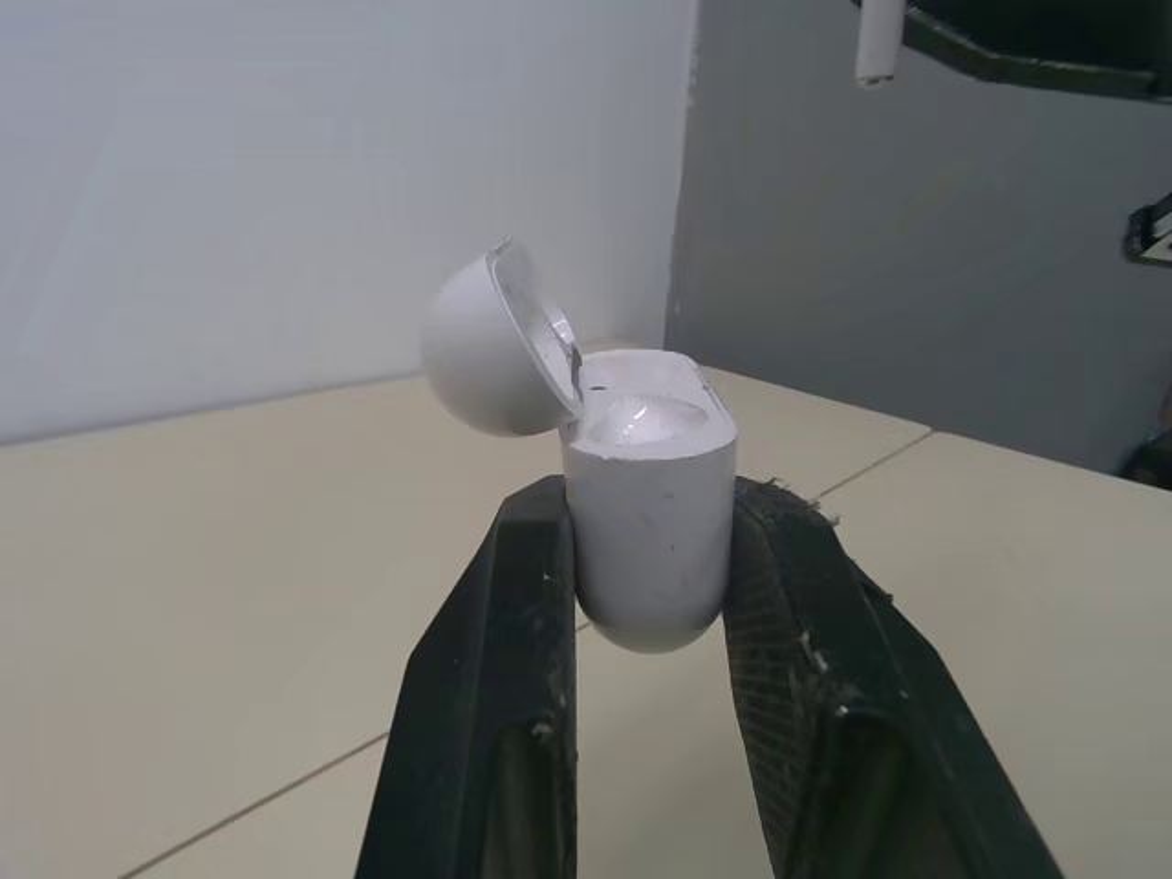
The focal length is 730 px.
1. Judging by the image, how wide do you think the lid is? Round it. Use a full sentence.
The width across the lid works out to 0.02 meters.
